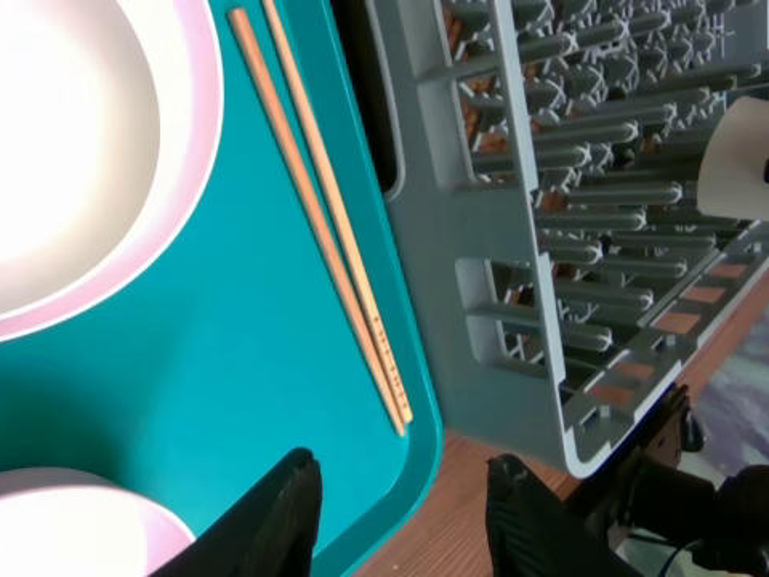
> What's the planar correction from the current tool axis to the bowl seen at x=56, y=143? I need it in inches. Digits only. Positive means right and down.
[-4.9, -1.5]
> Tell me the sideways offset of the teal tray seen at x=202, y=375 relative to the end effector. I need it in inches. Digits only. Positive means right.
-3.6
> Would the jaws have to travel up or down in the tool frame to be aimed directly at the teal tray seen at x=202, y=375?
down
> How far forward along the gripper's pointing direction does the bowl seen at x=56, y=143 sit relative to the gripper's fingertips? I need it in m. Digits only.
0.118
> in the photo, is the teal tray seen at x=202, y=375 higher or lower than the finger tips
higher
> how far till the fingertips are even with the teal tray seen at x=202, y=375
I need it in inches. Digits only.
4.9
